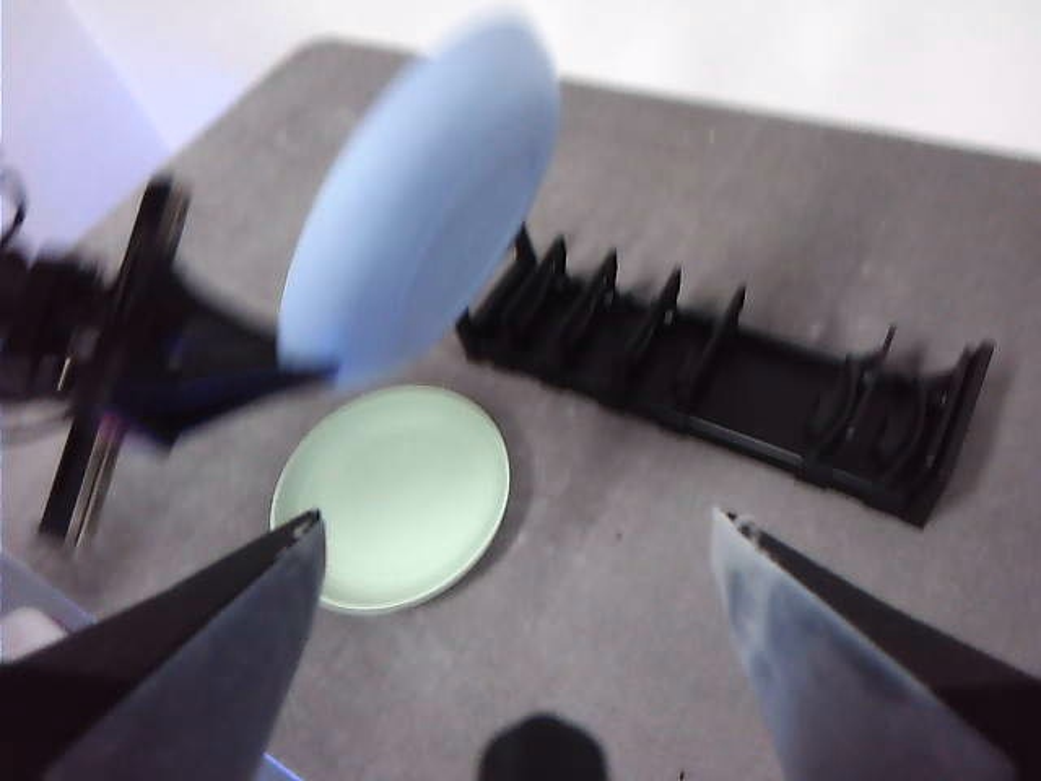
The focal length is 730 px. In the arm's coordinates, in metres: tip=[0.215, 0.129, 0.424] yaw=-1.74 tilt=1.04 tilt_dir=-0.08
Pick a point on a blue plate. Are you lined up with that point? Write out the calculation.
Blue plate: at (425, 196)
Going straight down, the gripper lands: below the picture
Offset right in the picture ≈ -0.064 m
Offset up in the picture ≈ 0.220 m
Picture right, in the arm's axes = (cos(yaw), sin(yaw)) = (cos(-1.74), sin(-1.74)) = (-0.168, -0.986)
Picture up, in the arm's axes = (-sin(yaw), cos(yaw)) = (0.986, -0.168)
Move = offset right × picture right + offset up × picture up = -0.064 × (-0.168, -0.986) + 0.220 × (0.986, -0.168) = (0.228, 0.026) m
Goal = tip + move = (0.215, 0.129) + (0.228, 0.026) = (0.443, 0.155) m
Length of the move = √(0.228² + 0.026²) = 0.229 m
Lined up (within 0.02 m)? 0.229 ≥ 0.02, so no
